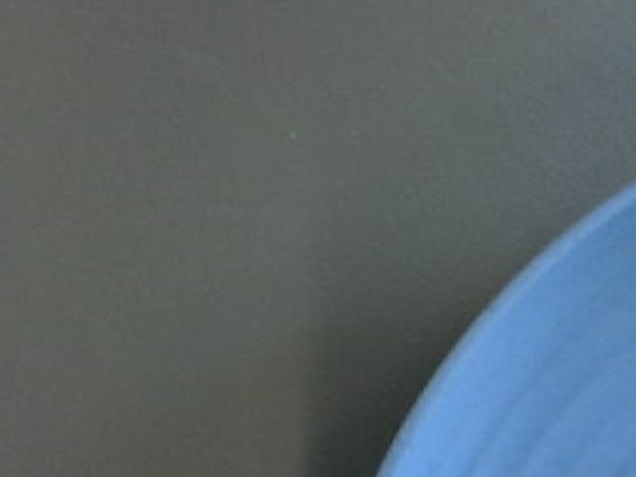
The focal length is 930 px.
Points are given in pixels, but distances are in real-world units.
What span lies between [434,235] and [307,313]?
0.028m

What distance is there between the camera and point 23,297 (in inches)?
6.54

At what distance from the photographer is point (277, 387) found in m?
0.171

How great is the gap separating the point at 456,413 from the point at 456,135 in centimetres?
5.3

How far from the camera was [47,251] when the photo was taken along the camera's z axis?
0.547ft

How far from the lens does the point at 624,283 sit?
16.8 cm

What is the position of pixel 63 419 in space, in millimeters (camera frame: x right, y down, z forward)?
(-45, 32, 166)

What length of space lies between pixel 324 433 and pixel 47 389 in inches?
1.97

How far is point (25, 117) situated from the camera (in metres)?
0.167

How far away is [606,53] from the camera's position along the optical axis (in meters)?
0.181

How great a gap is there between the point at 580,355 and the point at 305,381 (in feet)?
0.164

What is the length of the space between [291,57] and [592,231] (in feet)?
0.207

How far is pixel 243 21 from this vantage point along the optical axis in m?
0.173

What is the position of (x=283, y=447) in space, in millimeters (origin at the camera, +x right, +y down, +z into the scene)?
(-6, 38, 170)

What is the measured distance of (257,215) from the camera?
0.563 feet

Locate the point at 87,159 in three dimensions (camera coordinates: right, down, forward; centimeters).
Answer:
(-4.1, -1.4, 16.8)

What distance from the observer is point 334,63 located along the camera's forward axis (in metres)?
0.174

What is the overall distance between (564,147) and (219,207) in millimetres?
67
